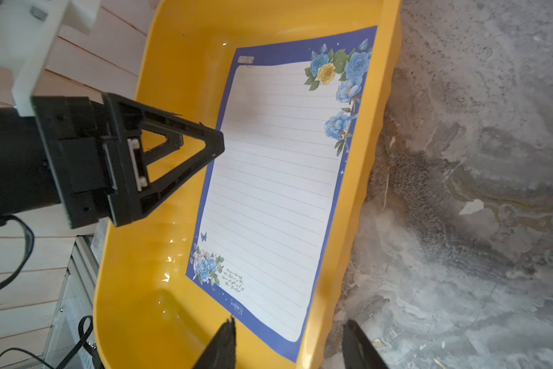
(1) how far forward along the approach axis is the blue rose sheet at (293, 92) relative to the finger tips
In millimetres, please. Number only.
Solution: 175
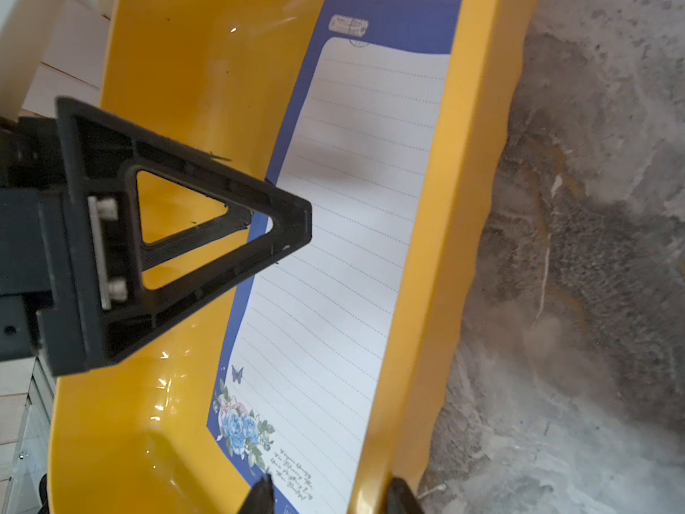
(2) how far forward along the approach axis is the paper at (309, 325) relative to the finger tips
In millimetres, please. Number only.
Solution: 106
